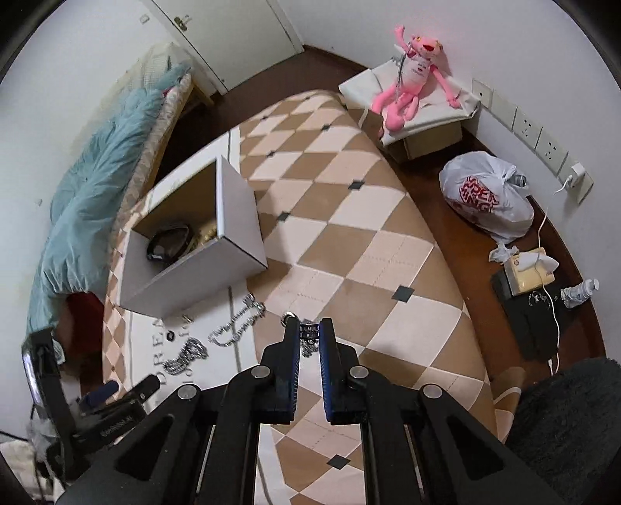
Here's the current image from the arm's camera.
Question: In three-dimensional space, how far apart are pixel (507, 270) and pixel (505, 173)?
1: 25cm
2: 51cm
Answer: 1

Question: In three-dimensional space, how far apart are pixel (455, 209) and pixel (407, 100)?
1: 39cm
2: 26cm
Answer: 1

Question: In three-dimensional space, how far apart are pixel (305, 81) and pixel (237, 257)?
1: 707cm
2: 343cm
3: 166cm
Answer: 3

